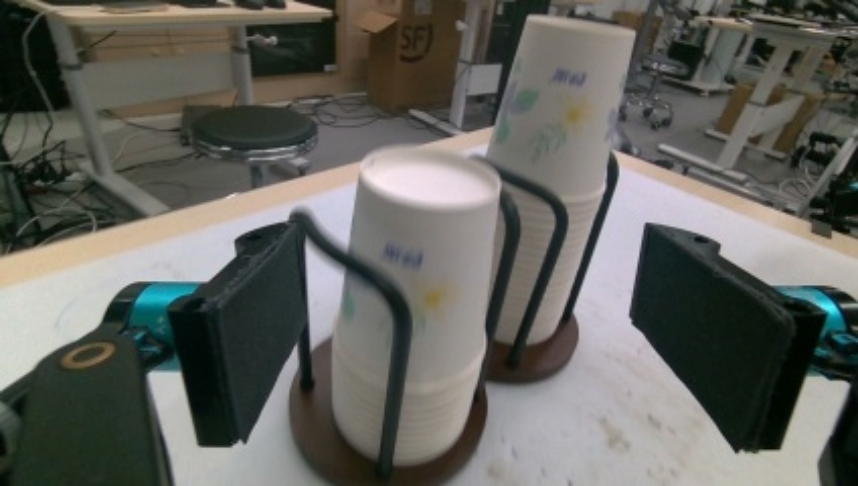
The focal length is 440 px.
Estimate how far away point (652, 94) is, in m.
3.419
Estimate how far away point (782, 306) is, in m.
0.067
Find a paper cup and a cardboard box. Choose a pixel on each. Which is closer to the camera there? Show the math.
Paper cup: at (553, 134), depth ≈ 21.4 cm
Cardboard box: at (415, 37), depth ≈ 246.3 cm
Compare the depths: 21.4 < 246.3
Closer to the camera: paper cup
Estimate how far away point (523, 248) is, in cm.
24.4
